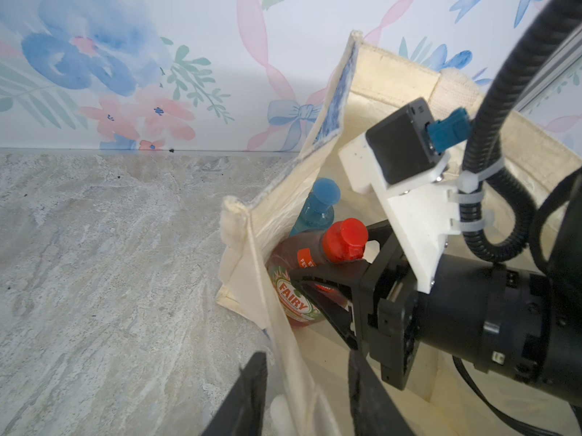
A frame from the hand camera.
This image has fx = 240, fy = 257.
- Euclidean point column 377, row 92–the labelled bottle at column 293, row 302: 21.0 centimeters
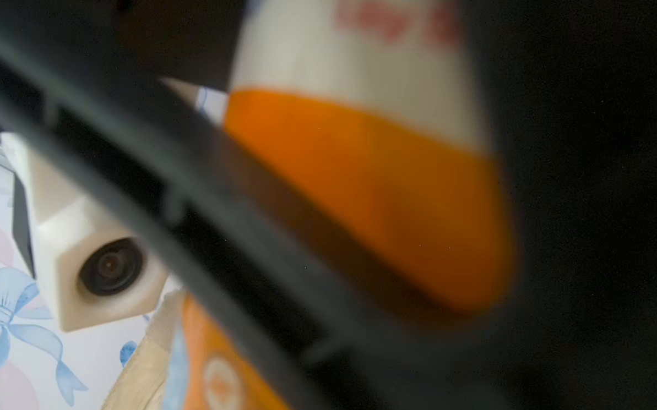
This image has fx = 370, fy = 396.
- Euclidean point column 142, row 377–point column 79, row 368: 32.5 centimeters
